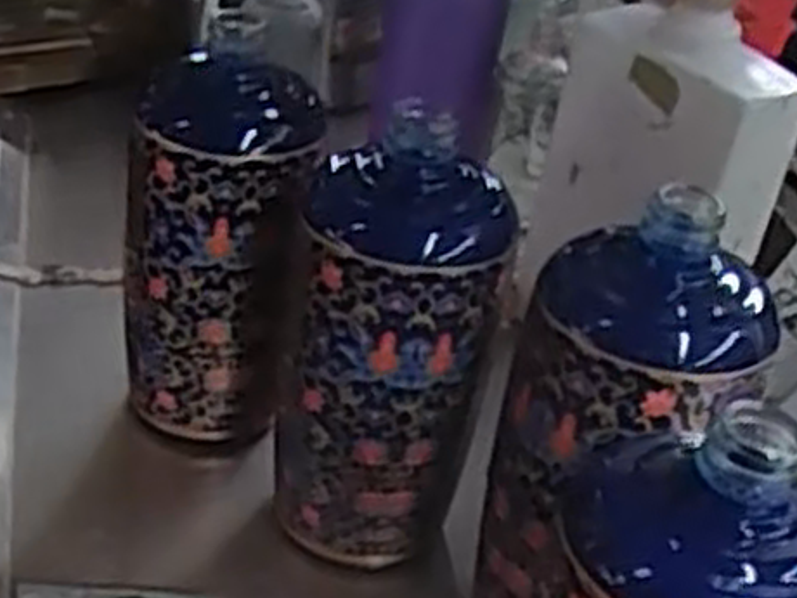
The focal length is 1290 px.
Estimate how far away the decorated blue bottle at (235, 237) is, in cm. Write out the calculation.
Edge pixels: (248, 43), (169, 439)
Actual size ≈ 17.7 cm
Size in the image = sqrt((248 - 169)^2 + (439 - 43)^2) = 404 px
Depth = focal length * actual size / size in the image = 1290 * 17.7 / 404 = 56.5 cm
